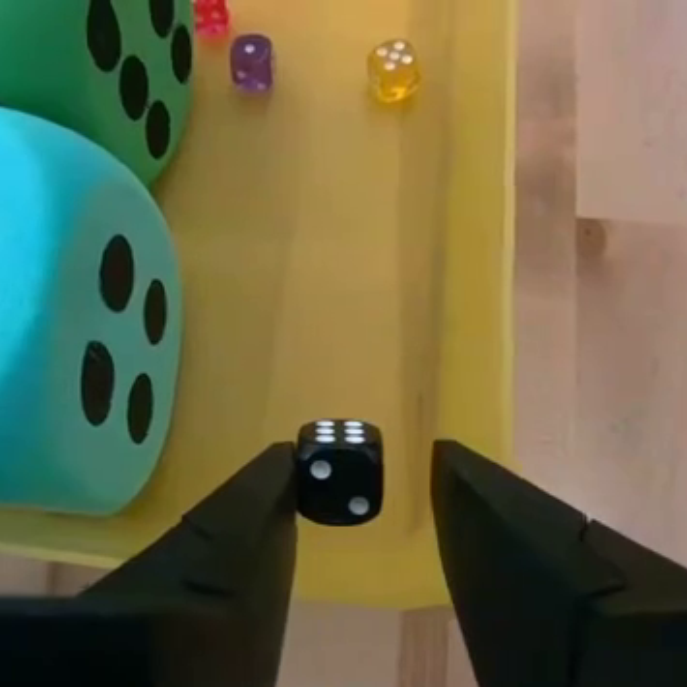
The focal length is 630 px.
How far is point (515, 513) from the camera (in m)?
0.077
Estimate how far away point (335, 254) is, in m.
0.192
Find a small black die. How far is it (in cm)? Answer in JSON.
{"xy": [337, 442], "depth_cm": 10.0}
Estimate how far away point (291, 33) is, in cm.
22.0
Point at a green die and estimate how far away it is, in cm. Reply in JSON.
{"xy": [80, 60], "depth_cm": 14.6}
